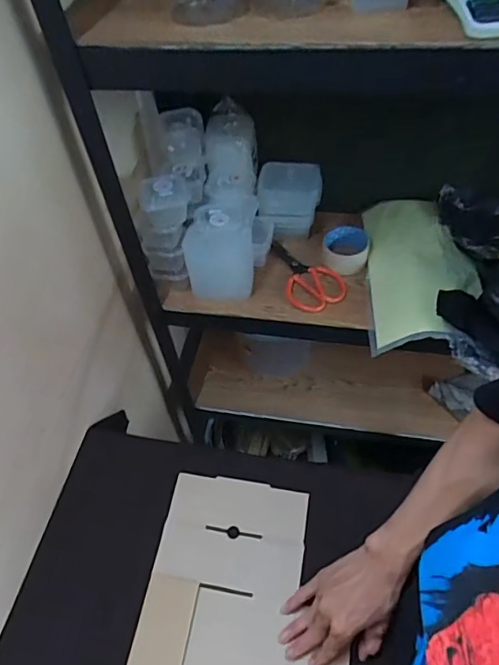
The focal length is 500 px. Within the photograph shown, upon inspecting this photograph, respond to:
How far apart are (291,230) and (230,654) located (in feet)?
2.308

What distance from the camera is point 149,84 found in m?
0.598

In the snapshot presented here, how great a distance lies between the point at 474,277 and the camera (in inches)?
33.66

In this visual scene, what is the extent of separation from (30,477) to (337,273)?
0.619 meters

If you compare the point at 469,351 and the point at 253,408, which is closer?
the point at 469,351

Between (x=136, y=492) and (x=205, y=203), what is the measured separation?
1.544 ft

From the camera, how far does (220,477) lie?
77.6 centimetres

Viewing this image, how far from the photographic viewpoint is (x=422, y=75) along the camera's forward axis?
0.581m

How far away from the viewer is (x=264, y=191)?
0.920 metres

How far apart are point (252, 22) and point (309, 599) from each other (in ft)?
2.287

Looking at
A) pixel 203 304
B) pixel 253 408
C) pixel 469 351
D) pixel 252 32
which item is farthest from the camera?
pixel 253 408

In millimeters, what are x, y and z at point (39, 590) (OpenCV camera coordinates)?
(-284, 349, 672)

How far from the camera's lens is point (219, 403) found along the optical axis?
3.953ft

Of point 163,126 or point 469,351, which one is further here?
point 163,126

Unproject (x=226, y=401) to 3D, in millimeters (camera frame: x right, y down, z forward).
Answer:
(-56, 164, 1201)

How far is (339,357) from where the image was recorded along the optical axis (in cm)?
121.1

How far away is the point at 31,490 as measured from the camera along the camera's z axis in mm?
723

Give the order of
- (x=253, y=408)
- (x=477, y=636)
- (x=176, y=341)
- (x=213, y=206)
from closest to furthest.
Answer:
(x=477, y=636)
(x=213, y=206)
(x=176, y=341)
(x=253, y=408)

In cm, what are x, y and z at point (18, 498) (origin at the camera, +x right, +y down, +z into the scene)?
(-32.3, 23.3, 69.9)

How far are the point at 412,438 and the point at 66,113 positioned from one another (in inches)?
36.93

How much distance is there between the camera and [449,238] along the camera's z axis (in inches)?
35.30

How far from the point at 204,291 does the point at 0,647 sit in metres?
0.592

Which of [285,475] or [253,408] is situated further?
[253,408]
